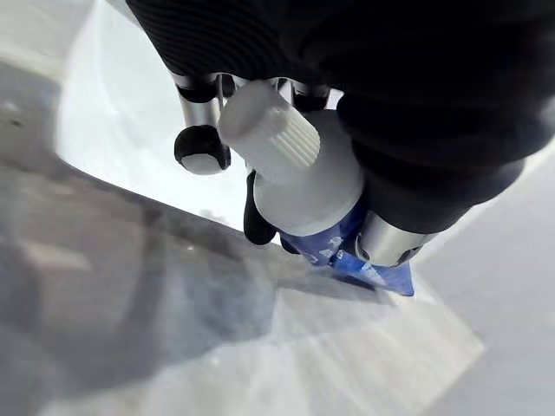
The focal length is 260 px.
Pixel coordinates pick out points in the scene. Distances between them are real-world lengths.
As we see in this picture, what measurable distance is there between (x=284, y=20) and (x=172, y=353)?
79mm

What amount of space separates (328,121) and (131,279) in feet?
0.25

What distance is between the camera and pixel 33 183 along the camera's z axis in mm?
109

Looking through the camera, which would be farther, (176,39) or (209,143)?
(209,143)

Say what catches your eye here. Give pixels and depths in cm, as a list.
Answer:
- white ribbed cap (269,130): 7.0 cm

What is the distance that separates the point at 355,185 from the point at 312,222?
1.8 centimetres

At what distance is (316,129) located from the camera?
0.266 ft

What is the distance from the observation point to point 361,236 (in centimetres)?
9.6

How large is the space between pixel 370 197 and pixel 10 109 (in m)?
0.18

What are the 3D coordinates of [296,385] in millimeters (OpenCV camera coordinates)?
(4, 58, 89)

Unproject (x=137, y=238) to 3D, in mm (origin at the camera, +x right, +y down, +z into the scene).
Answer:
(-52, 8, 91)

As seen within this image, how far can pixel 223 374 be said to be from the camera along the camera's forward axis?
6.6 cm

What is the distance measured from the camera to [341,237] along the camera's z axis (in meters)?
0.10

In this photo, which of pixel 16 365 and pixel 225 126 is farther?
pixel 225 126

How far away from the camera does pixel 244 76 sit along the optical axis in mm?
84

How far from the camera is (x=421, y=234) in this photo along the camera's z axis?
0.09 meters

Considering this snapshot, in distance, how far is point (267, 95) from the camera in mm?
72
